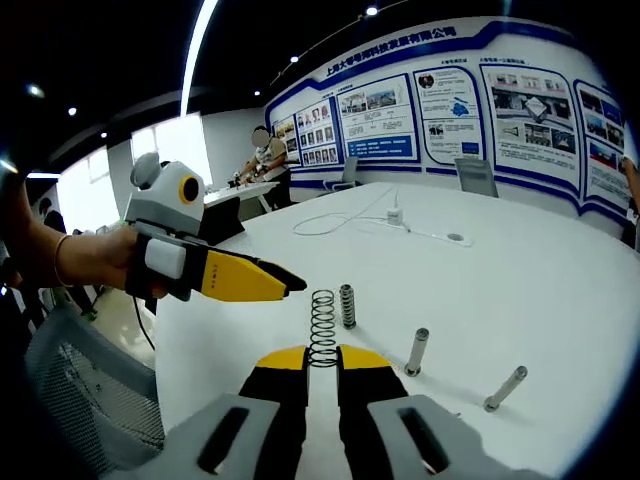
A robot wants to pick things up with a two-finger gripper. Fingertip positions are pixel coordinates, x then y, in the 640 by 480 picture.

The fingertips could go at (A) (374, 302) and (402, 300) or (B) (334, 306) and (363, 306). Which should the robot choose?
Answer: B

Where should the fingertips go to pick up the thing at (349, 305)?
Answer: [[321, 312], [375, 305]]

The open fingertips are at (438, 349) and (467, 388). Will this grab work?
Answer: No

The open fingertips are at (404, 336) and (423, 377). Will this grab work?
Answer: Yes

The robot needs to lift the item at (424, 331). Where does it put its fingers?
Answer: [[399, 351], [433, 358]]

